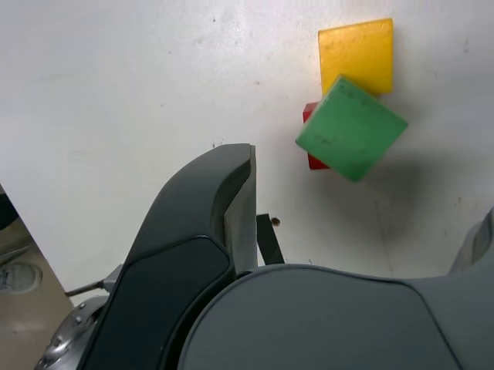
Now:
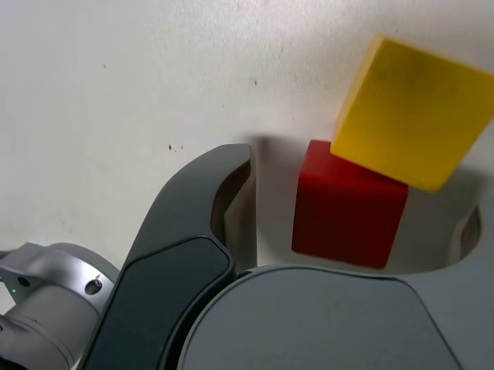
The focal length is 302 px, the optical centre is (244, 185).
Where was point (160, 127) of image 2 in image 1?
[207, 129]
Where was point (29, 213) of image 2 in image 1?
[123, 231]
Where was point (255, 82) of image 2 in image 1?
[259, 79]
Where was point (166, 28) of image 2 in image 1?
[199, 66]
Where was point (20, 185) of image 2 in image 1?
[115, 210]
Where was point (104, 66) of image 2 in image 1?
[165, 102]
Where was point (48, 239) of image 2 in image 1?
hidden
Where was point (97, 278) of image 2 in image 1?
hidden
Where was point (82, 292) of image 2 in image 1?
hidden
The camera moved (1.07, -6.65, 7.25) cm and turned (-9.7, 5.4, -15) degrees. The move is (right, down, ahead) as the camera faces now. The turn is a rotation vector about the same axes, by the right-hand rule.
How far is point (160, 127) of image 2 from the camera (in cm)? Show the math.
Match in image 1: (207, 129)
Lens distortion: small
Without the rotation = (207, 129) rotated by (9.7, -5.4, 15) degrees = (199, 61)
Shift in y = 61 - 127 = -66 px
Pixels from centre = 61 - 185 = -124 px
Depth = (focal length * move down - pixels from centre * move ahead) / shift = (302 * (-6.65) - (-124) * 7.25) / (-66) = (-2008.3 - (-899)) / (-66) = -1109.3 / (-66) = 16.8 cm
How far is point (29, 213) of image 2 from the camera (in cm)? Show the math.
Match in image 1: (123, 231)
Lens distortion: small
Without the rotation = (123, 231) rotated by (9.7, -5.4, 15) degrees = (88, 143)
Shift in y = 143 - 213 = -70 px
Pixels from centre = 143 - 185 = -42 px
Depth = (focal length * move down - pixels from centre * move ahead) / shift = (302 * (-6.65) - (-42) * 7.25) / (-70) = (-2008.3 - (-304.5)) / (-70) = -1703.8 / (-70) = 24.3 cm
